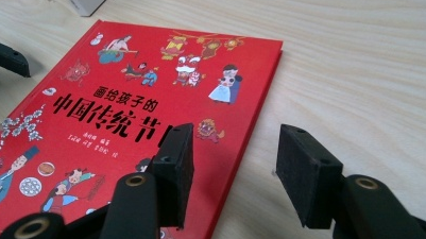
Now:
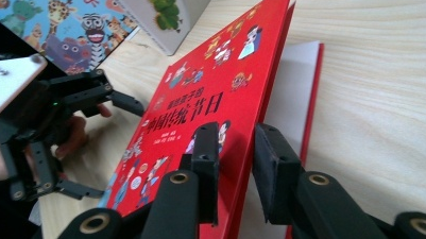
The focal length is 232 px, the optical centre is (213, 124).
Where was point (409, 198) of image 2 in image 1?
hidden
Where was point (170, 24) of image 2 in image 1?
out of view
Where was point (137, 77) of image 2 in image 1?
[33, 36]
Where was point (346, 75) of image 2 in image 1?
[296, 67]
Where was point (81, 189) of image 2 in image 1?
out of view
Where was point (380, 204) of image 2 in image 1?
hidden
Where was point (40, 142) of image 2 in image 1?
out of view
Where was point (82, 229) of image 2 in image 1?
on the gripper
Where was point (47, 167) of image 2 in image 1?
out of view
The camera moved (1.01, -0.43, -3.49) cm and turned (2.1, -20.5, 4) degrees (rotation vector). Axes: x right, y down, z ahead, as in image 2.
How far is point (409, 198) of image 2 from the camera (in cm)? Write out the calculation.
Same point in image 1: hidden, so can't triangulate
Depth ≈ 11.2 cm
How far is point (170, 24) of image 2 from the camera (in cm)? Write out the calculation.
Same point in image 1: out of view, so can't triangulate
Depth ≈ 29.7 cm
